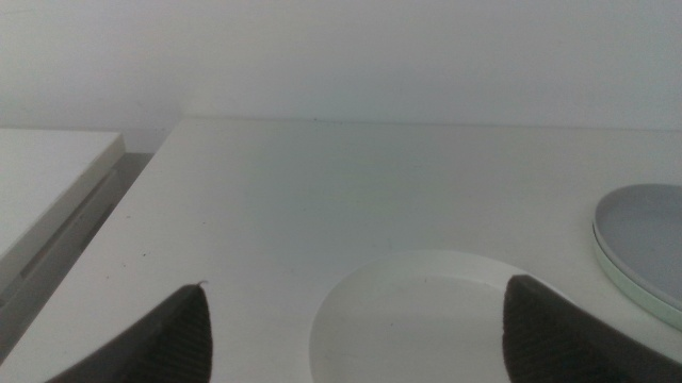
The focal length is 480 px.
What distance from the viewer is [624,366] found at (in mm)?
77

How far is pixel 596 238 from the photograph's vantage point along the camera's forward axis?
0.39 m

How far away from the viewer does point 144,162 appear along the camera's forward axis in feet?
2.04

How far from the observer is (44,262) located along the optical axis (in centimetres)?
43.1

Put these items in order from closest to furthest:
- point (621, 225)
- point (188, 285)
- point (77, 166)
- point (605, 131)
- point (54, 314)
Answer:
1. point (188, 285)
2. point (54, 314)
3. point (621, 225)
4. point (77, 166)
5. point (605, 131)

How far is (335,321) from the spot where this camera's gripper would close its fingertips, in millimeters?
215

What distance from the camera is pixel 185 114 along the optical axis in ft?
2.03

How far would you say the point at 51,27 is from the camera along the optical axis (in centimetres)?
56.5

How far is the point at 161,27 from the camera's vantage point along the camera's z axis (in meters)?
0.56

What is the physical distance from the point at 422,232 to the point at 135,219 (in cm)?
25.2

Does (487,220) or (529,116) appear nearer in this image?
(487,220)

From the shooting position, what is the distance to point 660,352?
31.3cm

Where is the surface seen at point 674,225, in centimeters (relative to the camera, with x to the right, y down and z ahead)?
(29.9, 3.0, 43.5)

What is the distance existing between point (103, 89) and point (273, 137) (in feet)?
0.74

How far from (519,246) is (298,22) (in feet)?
1.14

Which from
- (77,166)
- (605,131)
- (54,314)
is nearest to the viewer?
(54,314)

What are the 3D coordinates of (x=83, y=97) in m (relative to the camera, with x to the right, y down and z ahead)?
(-0.323, -0.119, 0.611)

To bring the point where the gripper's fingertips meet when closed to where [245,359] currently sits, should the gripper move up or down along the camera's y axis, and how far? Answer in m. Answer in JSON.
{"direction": "down", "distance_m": 0.073}

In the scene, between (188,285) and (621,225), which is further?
(621,225)

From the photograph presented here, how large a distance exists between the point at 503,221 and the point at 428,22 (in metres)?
0.25

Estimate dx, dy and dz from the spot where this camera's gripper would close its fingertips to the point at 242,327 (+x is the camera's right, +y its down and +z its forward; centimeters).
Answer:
(-7.0, 6.0, 20.4)

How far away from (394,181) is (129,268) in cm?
25.8

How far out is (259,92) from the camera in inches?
23.66

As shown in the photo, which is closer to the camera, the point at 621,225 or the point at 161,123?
the point at 621,225

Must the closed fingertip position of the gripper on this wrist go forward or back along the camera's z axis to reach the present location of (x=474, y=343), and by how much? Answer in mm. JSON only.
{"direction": "forward", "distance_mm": 196}

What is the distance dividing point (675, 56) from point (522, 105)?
0.576 feet

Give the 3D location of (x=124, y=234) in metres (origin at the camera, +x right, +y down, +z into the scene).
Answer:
(-0.182, 0.036, 0.407)
